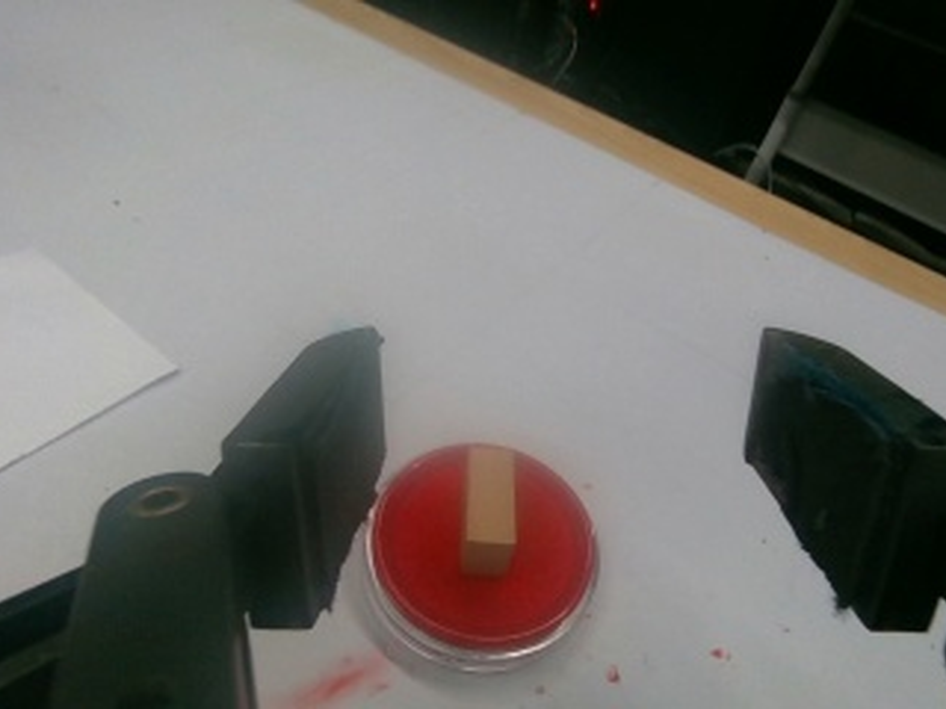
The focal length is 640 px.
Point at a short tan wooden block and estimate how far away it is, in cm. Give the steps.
Position in the image: (492, 512)
Endpoints: (489, 447), (489, 574)
Apparent size = 574 − 447 = 127 px
Physical size ≈ 4.0 cm
Distance from the camera = focal length × physical size / apparent size = 640 × 4.0 / 127 = 20.2 cm
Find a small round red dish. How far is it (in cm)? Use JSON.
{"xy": [548, 580], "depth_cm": 20.9}
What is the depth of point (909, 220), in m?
1.51
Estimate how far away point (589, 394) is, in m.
0.29
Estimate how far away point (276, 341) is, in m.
0.28
